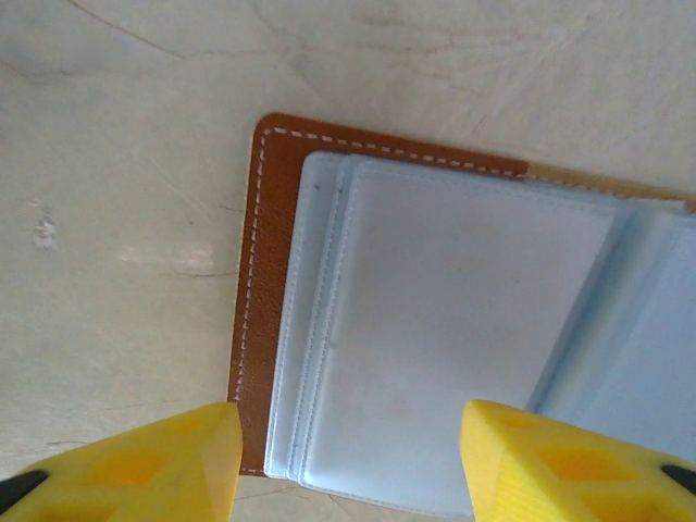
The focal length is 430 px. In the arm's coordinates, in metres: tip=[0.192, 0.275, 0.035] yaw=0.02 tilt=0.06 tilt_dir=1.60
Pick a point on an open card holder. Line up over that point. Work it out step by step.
Open card holder: at (261, 272)
Spot straight below the gripper: (349, 368)
Gap right in the image ≈ -0.021 m
Gap up in the image ≈ 0.026 m
Image right, in the arm's axes = (cos(yaw), sin(yaw)) = (cos(0.02), sin(0.02)) = (1.000, 0.020)
Image up, in the arm's axes = (-sin(yaw), cos(yaw)) = (-0.020, 1.000)
Move = gap right × image right + gap up × image up = -0.021 × (1.000, 0.020) + 0.026 × (-0.020, 1.000) = (-0.022, 0.026) m
New position = tip + move = (0.192, 0.275) + (-0.022, 0.026) = (0.170, 0.301) m
Distance to move = √((-0.022)² + 0.026²) = 0.034 m
Already lined up (within 0.02 m)? 0.034 ≥ 0.02, so no
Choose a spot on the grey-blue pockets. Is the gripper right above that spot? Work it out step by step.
Grey-blue pockets: at (457, 326)
Spot straight below the gripper: (349, 368)
Gap right in the image ≈ 0.026 m
Gap up in the image ≈ 0.012 m
Image right, in the arm's axes = (cos(yaw), sin(yaw)) = (cos(0.02), sin(0.02)) = (1.000, 0.020)
Image up, in the arm's axes = (-sin(yaw), cos(yaw)) = (-0.020, 1.000)
Move = gap right × image right + gap up × image up = 0.026 × (1.000, 0.020) + 0.012 × (-0.020, 1.000) = (0.026, 0.013) m
New position = tip + move = (0.192, 0.275) + (0.026, 0.013) = (0.218, 0.288) m
Distance to move = √(0.026² + 0.013²) = 0.029 m
Lined up (within 0.02 m)? 0.029 ≥ 0.02, so no
